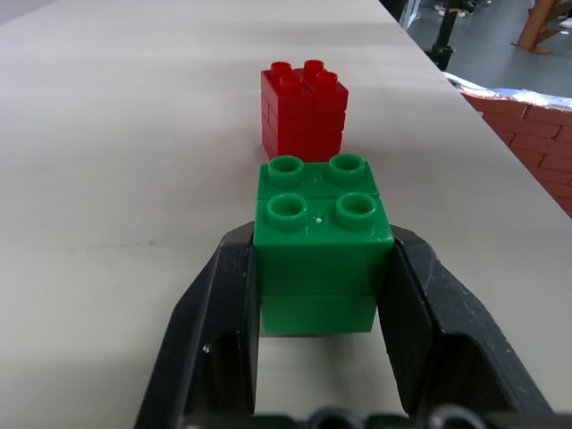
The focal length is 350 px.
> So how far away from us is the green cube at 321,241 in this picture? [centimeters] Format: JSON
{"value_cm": 7.9}
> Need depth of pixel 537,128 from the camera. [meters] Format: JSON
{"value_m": 1.009}
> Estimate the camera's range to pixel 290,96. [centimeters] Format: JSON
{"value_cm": 13.7}
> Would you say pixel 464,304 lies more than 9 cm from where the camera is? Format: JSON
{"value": false}
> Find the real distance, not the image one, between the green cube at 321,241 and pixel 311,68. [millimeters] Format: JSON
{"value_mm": 99}
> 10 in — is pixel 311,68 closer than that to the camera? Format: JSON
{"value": true}
